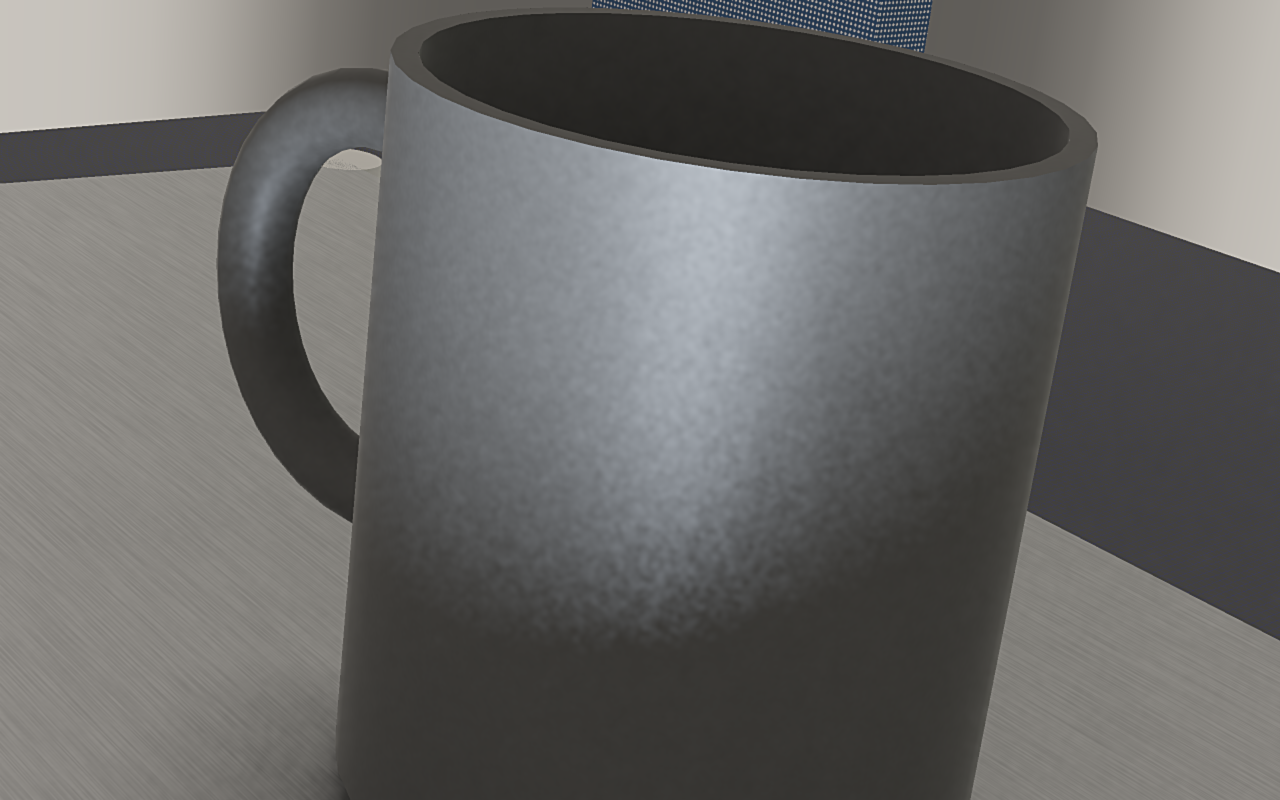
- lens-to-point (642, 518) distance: 22 cm
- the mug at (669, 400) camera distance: 22 cm
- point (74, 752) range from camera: 26 cm
